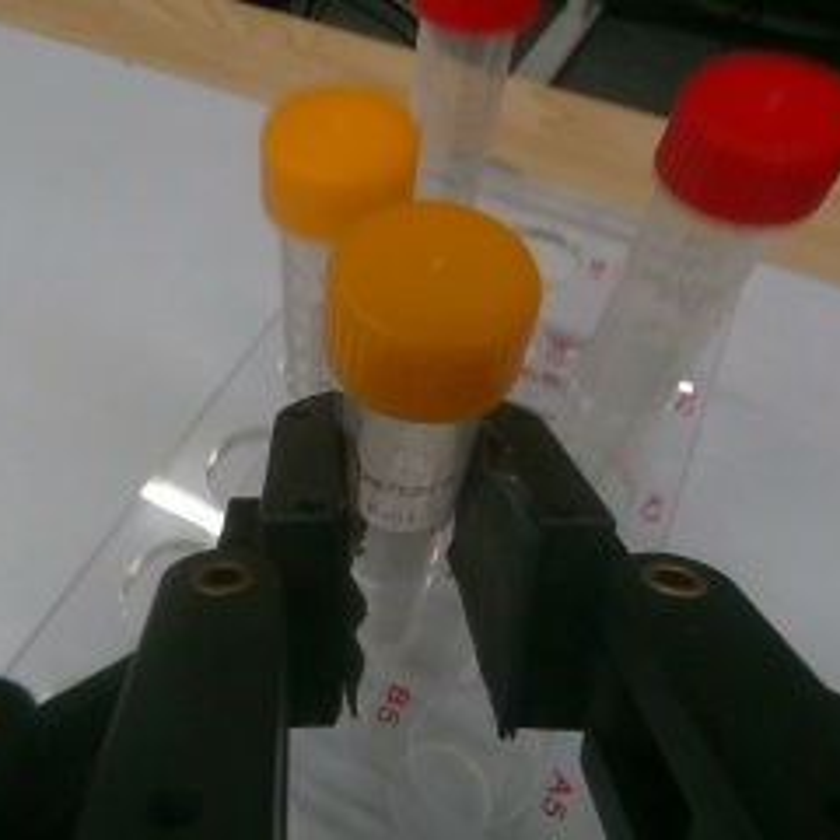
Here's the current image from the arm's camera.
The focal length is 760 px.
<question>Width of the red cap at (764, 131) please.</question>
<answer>20mm.</answer>
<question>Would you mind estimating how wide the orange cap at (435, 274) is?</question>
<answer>16mm.</answer>
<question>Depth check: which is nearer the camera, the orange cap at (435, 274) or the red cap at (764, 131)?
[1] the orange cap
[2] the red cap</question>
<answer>1</answer>
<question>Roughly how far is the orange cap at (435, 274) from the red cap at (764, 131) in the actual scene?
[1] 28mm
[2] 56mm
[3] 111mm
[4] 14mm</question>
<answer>2</answer>
